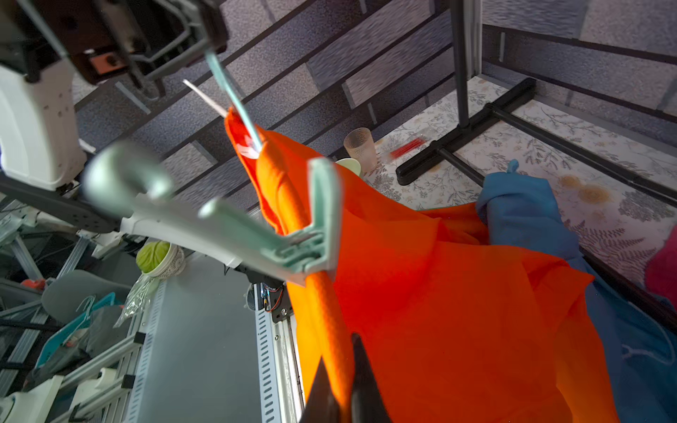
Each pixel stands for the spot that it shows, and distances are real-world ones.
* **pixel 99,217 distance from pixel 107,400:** 55 centimeters
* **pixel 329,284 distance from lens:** 8 centimeters
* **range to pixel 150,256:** 73 centimeters
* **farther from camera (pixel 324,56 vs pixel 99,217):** pixel 324,56
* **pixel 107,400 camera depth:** 61 centimeters
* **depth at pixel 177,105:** 57 centimeters
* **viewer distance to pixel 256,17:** 52 centimeters
